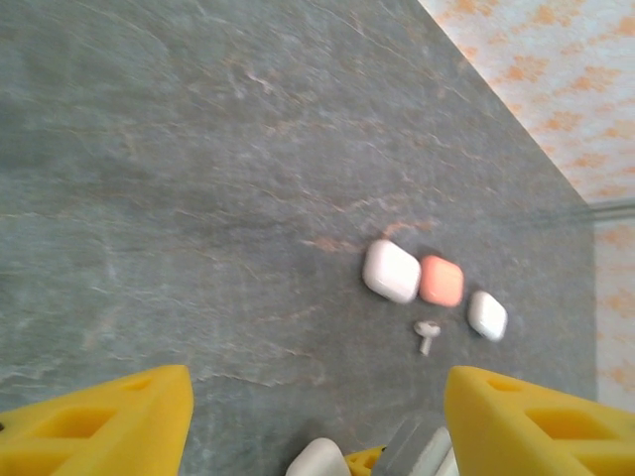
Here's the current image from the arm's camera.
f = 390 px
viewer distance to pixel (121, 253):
20.7 cm.
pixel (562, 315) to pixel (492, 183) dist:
29.0 cm.
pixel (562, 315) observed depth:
63.3 cm.
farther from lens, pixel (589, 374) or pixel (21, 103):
Pixel (589, 374).
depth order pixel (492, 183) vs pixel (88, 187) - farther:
Pixel (492, 183).
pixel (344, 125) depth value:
33.2 cm.
